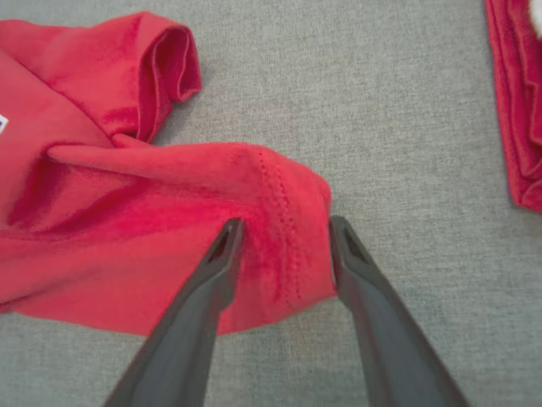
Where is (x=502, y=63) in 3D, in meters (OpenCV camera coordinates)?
(0.102, -0.062, 0.118)

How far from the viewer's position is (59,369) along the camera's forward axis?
0.131 m

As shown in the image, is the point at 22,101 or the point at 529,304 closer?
the point at 529,304

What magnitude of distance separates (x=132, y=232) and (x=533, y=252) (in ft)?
0.539

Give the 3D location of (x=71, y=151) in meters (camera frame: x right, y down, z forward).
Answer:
(-0.074, -0.019, 0.103)

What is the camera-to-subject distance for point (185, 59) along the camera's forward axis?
0.134 metres

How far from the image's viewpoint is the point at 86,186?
114 mm

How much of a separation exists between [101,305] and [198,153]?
0.090 m

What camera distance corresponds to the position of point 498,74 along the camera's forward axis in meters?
0.117

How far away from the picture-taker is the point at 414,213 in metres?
0.113

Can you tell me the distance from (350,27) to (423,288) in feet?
0.426

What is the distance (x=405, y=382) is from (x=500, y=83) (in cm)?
13.0

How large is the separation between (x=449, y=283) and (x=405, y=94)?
0.274 ft

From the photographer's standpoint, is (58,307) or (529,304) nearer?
(529,304)

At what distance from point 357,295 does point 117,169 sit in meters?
0.093

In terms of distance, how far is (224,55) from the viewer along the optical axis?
0.152 meters

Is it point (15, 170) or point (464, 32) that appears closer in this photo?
point (15, 170)

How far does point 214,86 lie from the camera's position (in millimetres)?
148

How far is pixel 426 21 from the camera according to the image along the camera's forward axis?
0.134m

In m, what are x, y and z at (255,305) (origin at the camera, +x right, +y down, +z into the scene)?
(-0.006, 0.041, 0.113)

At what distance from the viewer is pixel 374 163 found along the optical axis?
121mm
